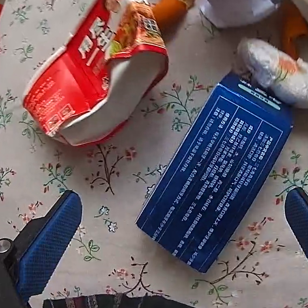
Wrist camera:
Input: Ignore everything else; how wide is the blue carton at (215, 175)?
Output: About 2.2 in
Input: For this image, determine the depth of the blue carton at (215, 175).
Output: About 5.8 in
